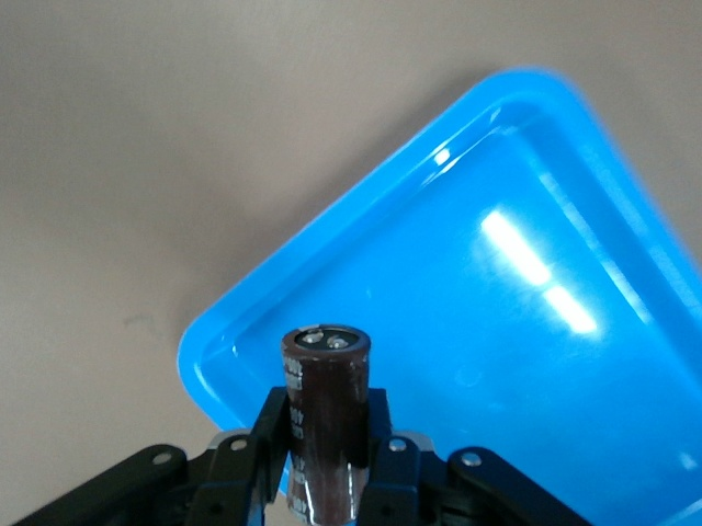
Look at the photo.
What's the distance to the electrolytic capacitor near (327, 421) from the camera position (inches)?
Approximately 5.3 in.
How far does the surface at (405, 281) lie from the point of view of this shot (inches)?
Maybe 9.7 in.
From this vantage point, how far off is the surface at (548, 288) (inches)?
The depth is 9.7 in.
how far away is the surface at (675, 447) from the camera in this shot
Answer in inches.
It's about 10.4 in away.
The surface at (593, 372): more than 4 in from the lens or not? (Y/N)
Y.
